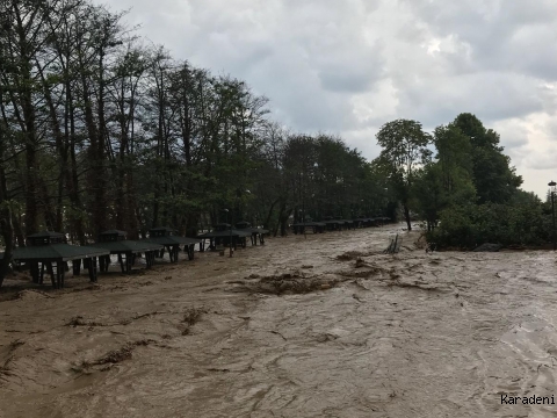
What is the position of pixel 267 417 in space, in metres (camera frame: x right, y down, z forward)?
(-0.14, 2.60, 6.45)

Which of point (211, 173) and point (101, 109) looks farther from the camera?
point (211, 173)

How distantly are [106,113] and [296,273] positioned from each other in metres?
18.0

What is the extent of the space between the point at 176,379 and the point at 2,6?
1633cm

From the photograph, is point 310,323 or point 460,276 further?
point 460,276

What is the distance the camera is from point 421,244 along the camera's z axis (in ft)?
125

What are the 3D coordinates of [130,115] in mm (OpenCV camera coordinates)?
(-9606, -6068, 33598)

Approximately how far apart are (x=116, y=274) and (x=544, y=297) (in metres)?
19.0

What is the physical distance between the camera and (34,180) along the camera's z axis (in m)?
21.3

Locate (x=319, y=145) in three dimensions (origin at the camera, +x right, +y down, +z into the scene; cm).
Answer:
(558, -855, 6978)

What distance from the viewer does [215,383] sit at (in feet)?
25.5

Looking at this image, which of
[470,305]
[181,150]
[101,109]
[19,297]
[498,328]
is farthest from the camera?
[181,150]

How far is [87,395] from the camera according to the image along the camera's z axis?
24.2 feet

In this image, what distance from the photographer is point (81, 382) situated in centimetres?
804

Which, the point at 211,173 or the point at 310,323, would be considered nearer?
the point at 310,323

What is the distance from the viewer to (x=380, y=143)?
60.3 meters

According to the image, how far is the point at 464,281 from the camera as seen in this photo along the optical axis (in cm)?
1769

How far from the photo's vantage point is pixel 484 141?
6838 cm

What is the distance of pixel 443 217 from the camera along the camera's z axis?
113ft

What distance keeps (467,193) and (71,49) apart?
36.2 meters

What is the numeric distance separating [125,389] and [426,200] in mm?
43661

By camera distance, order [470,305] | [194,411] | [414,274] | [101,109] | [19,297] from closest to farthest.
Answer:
1. [194,411]
2. [470,305]
3. [19,297]
4. [414,274]
5. [101,109]

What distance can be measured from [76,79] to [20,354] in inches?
645
